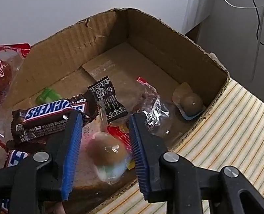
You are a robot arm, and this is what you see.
Q: What depth would a depth sensor at the camera report for the cardboard box at column 169, row 34?
A: 22.1 cm.
Q: What is the direct line distance between the cardboard box at column 169, row 34 and the green wrapper at column 50, row 95?
A: 15.9 cm.
Q: What's the z-distance of the black sachet at column 107, row 98 from the camera?
A: 22.4 cm.
Q: Looking at this photo, what's the depth of the green wrapper at column 50, row 95?
A: 23.2 cm.
Q: Let me know the depth of pixel column 196, row 148.
A: 21.1 cm.
Q: Find the distance between pixel column 240, row 166 and the camera.
A: 19.7 cm.
Q: Tell me the distance between the round snack at column 190, row 103 and the black sachet at column 107, row 98.
A: 9.1 cm.
Q: Pixel column 1, row 157 and pixel column 174, row 105: which of them is farther from the lens?
A: Pixel column 174, row 105.
